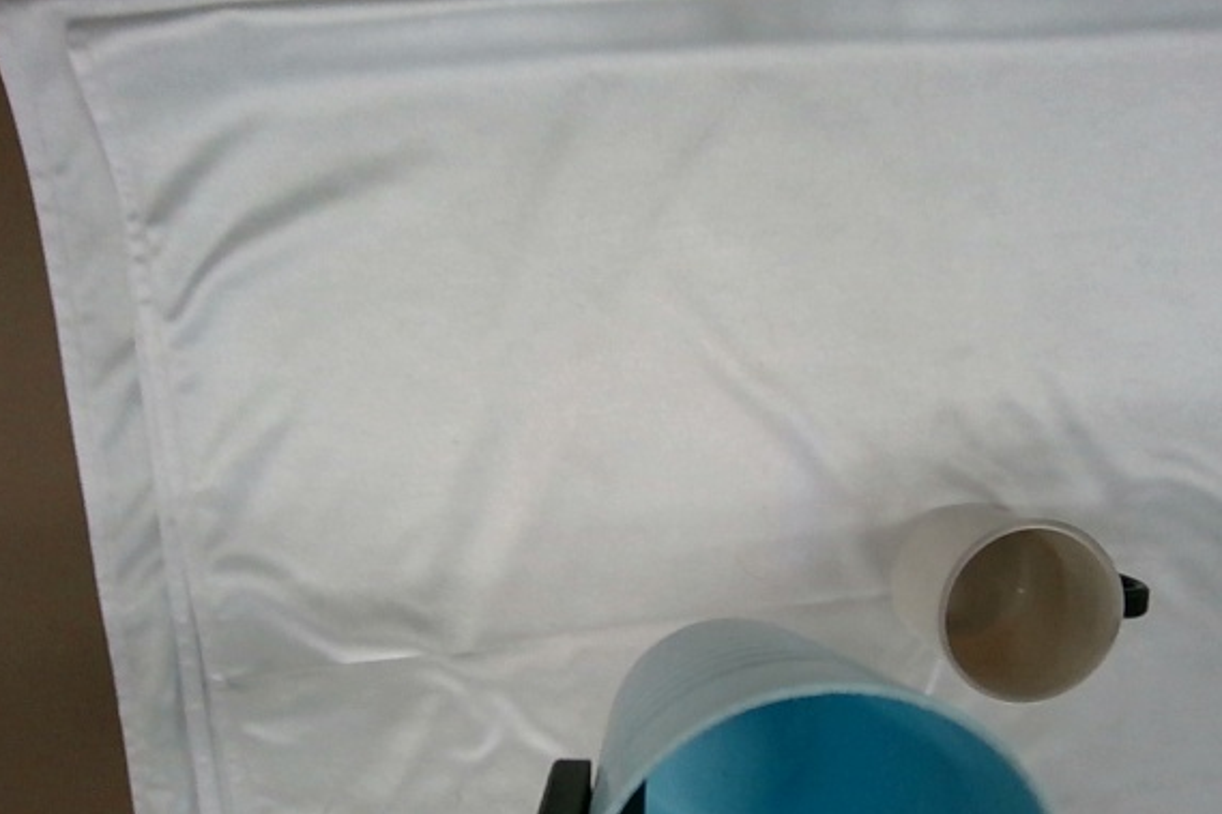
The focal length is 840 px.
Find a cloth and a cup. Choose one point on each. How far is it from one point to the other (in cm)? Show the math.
Cloth: at (516, 338), depth ≈ 45.8 cm
Cup: at (1012, 593), depth ≈ 47.2 cm
Difference in the image plane ≈ 31.4 cm
Depth difference = 47.2 - 45.8 = 1.4 cm
Distance = √(difference in the image plane² + depth difference²) = √(31.4² + 1.4²) = 31.4 cm
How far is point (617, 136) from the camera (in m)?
0.444
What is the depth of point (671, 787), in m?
0.207
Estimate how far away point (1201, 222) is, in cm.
46.3
